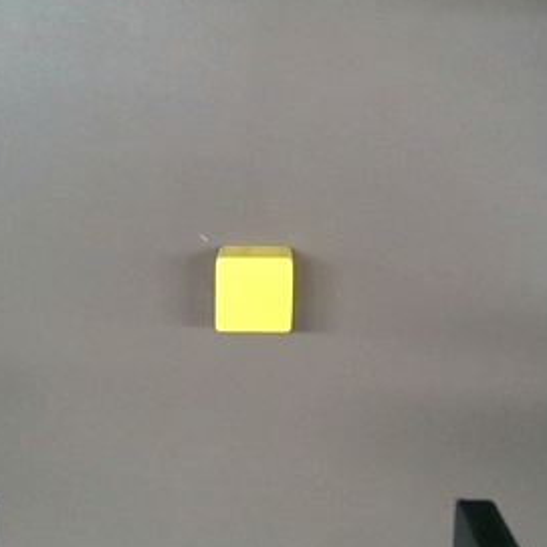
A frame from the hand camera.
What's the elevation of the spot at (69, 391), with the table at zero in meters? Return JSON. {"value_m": 0.00}
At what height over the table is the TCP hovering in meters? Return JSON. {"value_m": 0.39}
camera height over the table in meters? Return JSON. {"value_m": 0.54}
